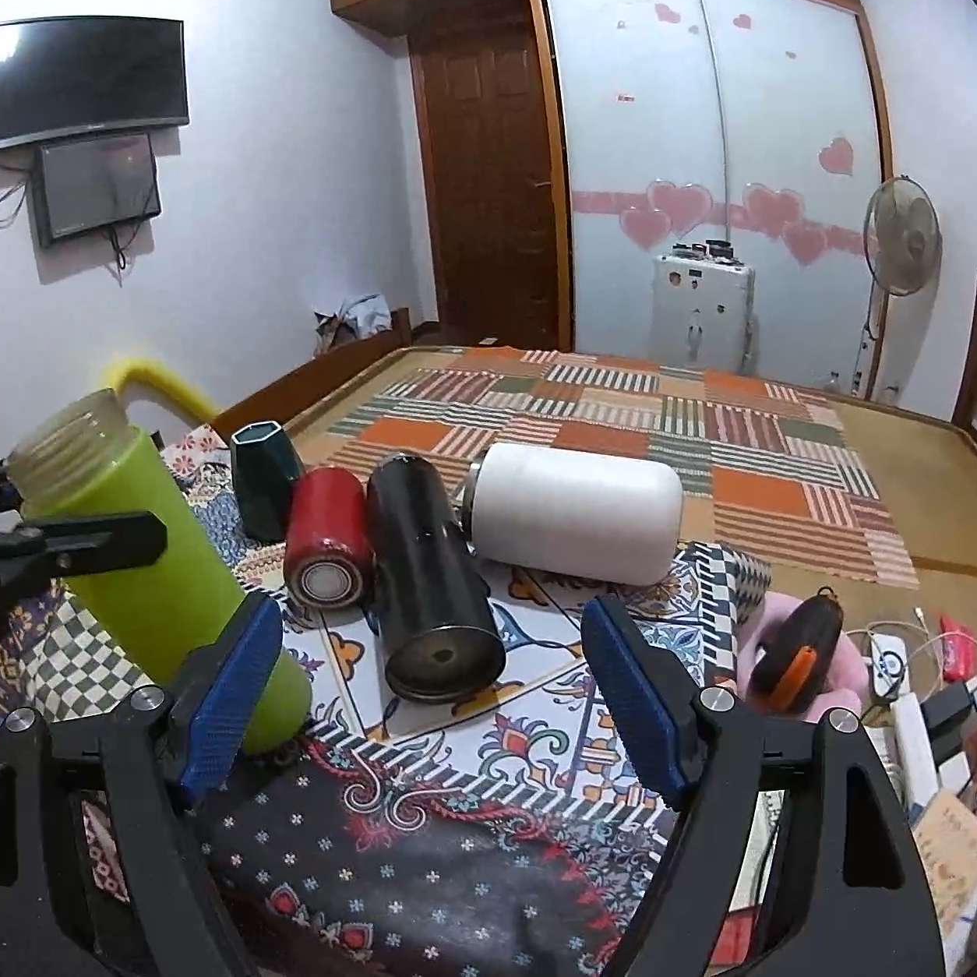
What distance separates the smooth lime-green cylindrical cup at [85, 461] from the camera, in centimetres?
12 cm
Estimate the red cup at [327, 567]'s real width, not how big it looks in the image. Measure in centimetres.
5 cm
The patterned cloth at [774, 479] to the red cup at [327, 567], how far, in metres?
0.78 m
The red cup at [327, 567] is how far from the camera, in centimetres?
30 cm
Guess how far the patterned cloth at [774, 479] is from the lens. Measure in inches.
27 in
